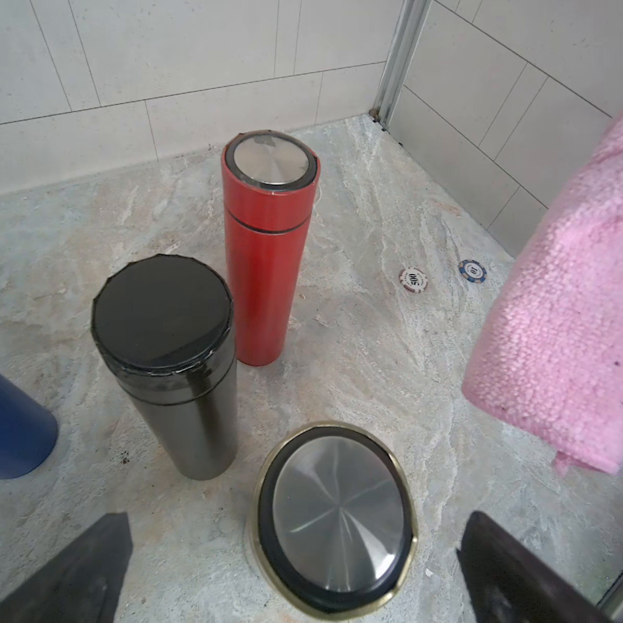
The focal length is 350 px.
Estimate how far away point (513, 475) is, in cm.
36.6
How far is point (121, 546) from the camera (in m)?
0.090
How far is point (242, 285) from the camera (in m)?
0.281
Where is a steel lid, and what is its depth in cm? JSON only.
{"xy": [268, 159], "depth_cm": 22.2}
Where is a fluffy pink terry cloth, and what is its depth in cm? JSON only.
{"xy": [597, 308], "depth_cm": 13.9}
